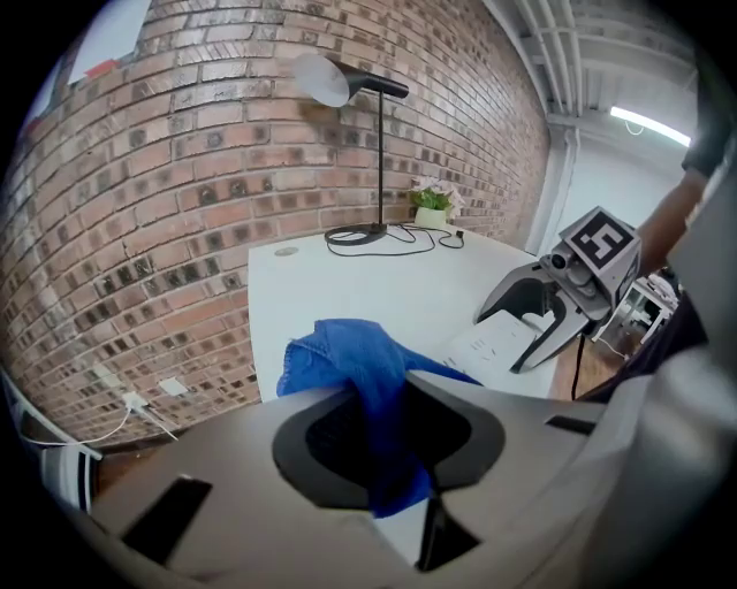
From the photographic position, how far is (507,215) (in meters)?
1.425

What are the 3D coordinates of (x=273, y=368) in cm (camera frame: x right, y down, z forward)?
(-10.5, 7.9, 14.4)

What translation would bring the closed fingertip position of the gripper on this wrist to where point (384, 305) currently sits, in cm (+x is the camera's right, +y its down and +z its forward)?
(-0.5, -2.9, 13.2)

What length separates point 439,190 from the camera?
1.923 feet

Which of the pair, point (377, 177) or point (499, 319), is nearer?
point (499, 319)

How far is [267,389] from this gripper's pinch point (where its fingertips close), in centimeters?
11.7

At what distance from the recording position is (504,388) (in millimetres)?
137

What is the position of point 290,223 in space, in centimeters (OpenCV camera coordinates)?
(-25.7, -18.2, 44.0)

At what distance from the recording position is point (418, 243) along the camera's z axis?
485 mm

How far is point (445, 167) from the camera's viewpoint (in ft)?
2.229

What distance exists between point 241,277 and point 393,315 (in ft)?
1.502

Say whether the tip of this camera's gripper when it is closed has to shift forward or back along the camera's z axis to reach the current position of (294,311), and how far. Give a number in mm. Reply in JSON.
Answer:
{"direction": "forward", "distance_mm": 106}

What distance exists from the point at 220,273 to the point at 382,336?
20.28 inches

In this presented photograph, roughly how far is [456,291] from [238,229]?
52.3cm

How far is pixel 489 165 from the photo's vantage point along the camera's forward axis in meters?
0.882

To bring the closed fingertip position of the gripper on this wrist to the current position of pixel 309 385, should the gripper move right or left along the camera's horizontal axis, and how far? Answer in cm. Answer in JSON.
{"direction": "left", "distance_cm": 5.2}

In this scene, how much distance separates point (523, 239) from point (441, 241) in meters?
2.964

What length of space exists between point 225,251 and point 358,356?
1.616 feet

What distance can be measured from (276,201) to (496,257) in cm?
63.2

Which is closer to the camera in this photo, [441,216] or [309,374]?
[309,374]

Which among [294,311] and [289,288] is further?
[289,288]

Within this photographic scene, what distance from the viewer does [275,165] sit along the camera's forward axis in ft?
1.118

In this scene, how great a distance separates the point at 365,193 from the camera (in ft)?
1.747

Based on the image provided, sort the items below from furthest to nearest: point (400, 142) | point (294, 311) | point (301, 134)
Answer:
point (400, 142), point (301, 134), point (294, 311)

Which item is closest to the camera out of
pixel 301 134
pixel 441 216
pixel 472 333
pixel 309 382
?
pixel 309 382

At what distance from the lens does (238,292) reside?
1.386 ft

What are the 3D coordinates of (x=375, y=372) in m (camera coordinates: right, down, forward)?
(-0.003, 0.046, 0.089)
